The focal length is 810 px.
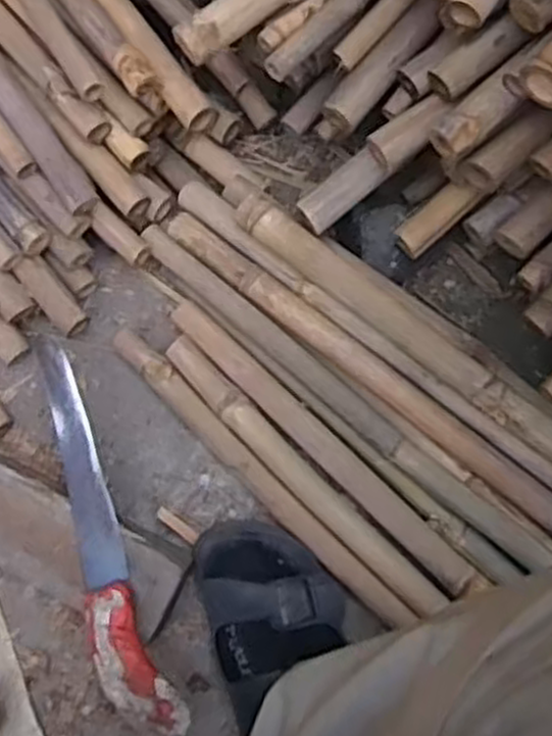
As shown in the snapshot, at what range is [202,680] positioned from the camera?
0.744 metres

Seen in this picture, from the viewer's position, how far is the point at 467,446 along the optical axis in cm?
73.3

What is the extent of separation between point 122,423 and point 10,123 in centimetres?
30.3

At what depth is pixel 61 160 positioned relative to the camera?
2.405 feet

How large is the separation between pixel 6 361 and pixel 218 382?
0.700 feet

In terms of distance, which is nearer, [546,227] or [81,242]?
[546,227]

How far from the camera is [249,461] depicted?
0.753 m

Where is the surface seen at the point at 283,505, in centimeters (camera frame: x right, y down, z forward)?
(0.6, 12.3, 75.2)

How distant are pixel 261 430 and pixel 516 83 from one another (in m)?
0.370

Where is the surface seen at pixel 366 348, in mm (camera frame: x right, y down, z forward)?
(81, -18, 736)

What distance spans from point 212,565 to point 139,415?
158mm

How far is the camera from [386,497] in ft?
2.459

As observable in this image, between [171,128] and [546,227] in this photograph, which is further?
[171,128]

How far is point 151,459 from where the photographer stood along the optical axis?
2.578ft

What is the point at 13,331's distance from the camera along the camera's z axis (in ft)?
2.596

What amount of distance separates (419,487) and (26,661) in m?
0.381

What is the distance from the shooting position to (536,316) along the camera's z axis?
70.9cm

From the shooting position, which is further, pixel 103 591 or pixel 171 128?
pixel 171 128

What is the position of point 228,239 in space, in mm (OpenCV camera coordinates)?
(-46, -123, 765)

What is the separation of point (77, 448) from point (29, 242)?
0.199m

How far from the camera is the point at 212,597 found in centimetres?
72.3
